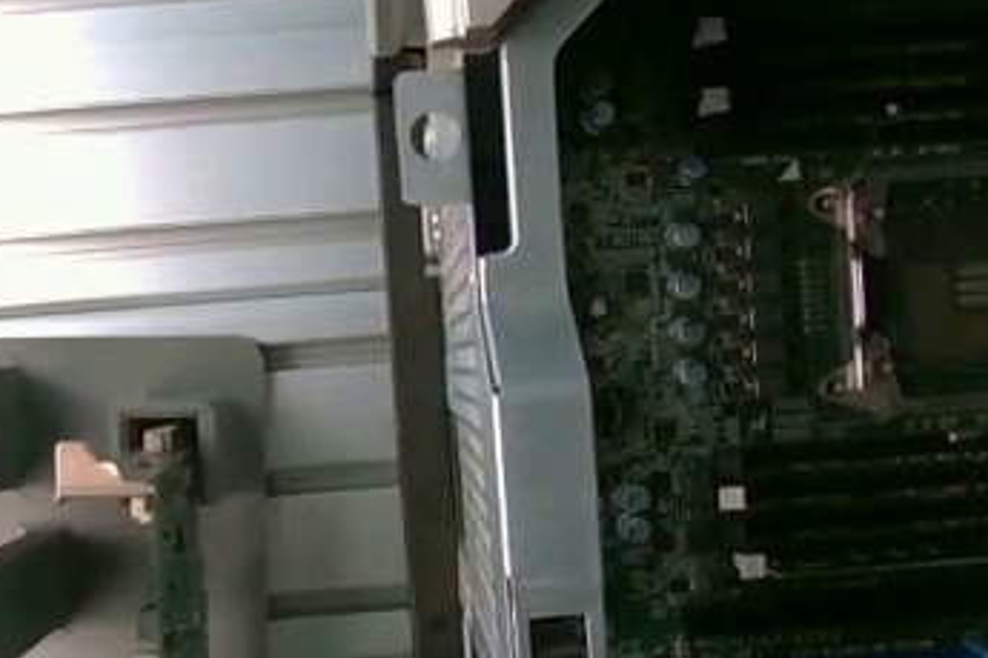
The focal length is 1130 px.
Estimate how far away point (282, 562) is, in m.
0.36
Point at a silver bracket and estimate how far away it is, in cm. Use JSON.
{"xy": [430, 95], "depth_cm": 20.5}
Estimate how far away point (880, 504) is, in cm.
34.2
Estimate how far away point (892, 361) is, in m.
0.34
